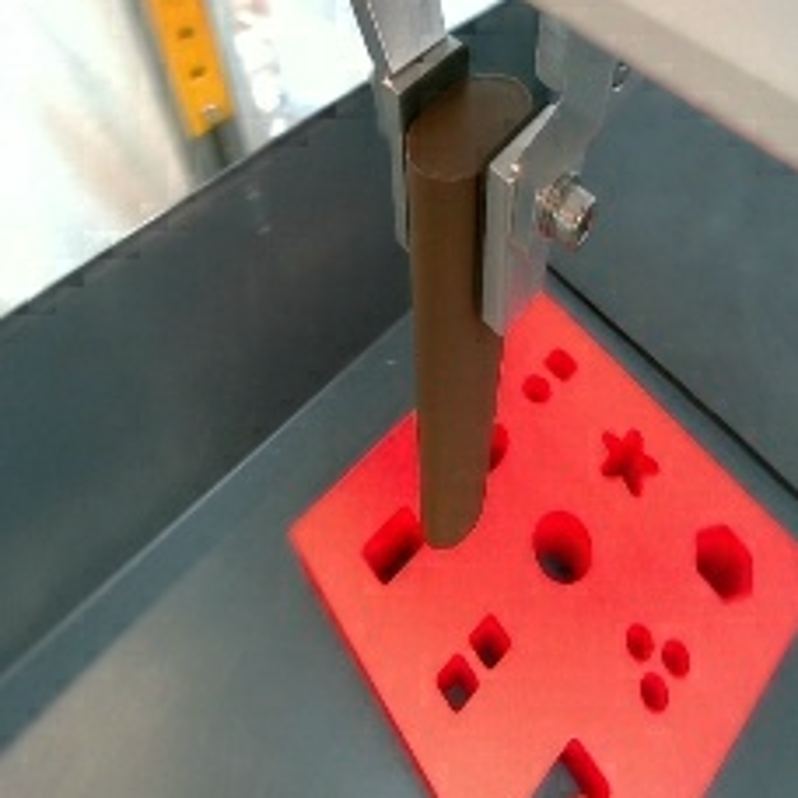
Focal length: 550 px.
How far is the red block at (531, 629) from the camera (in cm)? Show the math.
Physical span ≈ 22.9 cm
Endpoints: (409, 752), (706, 455)
Apparent span = √((706 - 409)² + (752 - 455)²) = 420 px
Depth = focal length · physical span / apparent span = 550 · 22.9 / 420 = 30.0 cm
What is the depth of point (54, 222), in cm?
42.5
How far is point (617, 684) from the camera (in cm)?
29.2
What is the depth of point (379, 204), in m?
0.422
